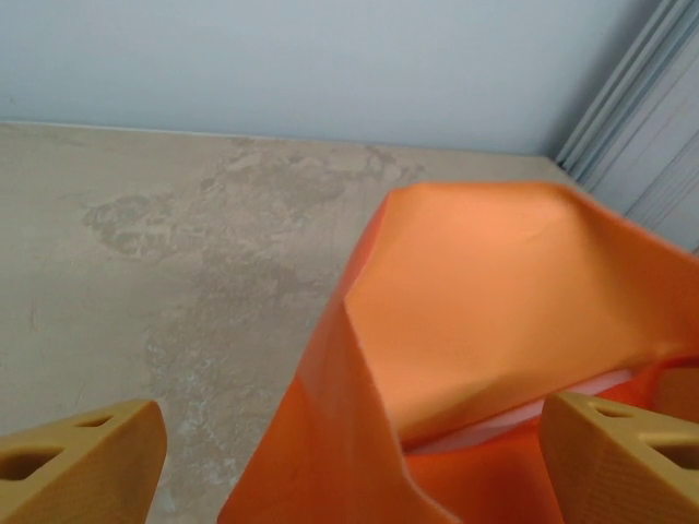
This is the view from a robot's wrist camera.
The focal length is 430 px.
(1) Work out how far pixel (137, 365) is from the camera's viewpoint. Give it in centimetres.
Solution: about 25.9cm
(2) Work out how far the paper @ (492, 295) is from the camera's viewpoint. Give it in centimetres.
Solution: about 11.3cm
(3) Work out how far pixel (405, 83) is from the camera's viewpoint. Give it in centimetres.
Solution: about 60.3cm
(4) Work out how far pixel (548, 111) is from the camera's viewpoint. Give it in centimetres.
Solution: about 73.8cm
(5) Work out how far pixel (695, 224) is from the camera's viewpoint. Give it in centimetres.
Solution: about 59.1cm
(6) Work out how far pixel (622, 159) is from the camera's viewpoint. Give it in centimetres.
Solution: about 67.6cm
